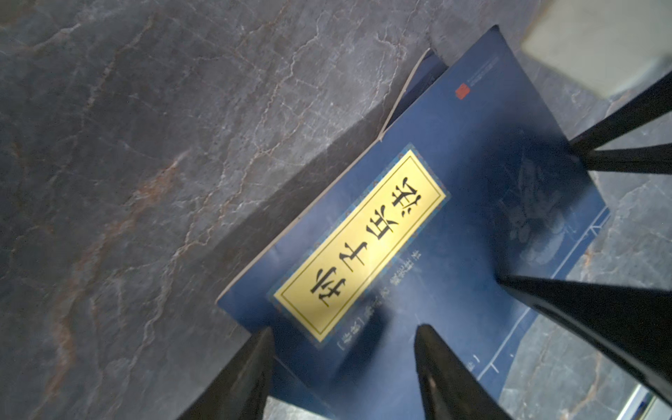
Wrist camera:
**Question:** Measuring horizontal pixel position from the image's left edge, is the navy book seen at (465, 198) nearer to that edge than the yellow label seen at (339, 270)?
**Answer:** No.

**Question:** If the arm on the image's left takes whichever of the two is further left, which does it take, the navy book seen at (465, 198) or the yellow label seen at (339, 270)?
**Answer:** The yellow label.

